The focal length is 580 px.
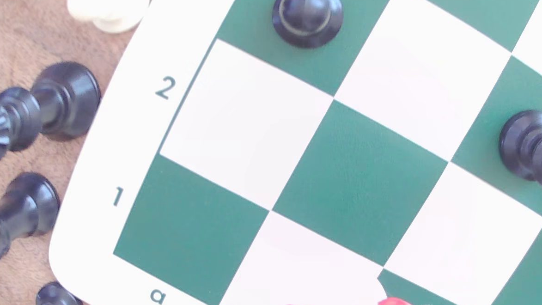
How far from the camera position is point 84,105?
0.153 m

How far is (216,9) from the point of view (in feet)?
0.495

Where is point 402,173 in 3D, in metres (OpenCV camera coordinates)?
(0.036, 0.006, 0.156)

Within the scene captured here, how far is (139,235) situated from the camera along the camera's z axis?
6.55 inches

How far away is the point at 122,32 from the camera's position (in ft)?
0.509

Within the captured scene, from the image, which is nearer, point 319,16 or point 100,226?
point 319,16

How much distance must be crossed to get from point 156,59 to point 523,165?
0.105 m

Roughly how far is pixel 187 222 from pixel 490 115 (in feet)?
0.302

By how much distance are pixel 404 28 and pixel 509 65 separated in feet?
0.104

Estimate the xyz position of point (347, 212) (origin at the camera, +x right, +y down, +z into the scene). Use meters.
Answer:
(0.021, 0.017, 0.159)

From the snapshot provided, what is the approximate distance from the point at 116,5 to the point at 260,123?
52 millimetres

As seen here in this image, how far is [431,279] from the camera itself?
0.161 metres

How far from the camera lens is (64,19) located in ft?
0.510

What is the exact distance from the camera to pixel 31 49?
15.8 cm

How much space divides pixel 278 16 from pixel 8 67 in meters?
0.088

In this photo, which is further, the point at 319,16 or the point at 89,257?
the point at 89,257

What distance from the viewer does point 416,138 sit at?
0.503 feet

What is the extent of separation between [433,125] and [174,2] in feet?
0.261

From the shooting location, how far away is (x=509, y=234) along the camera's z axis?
156 millimetres

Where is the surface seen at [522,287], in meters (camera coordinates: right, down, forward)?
(0.078, 0.041, 0.159)
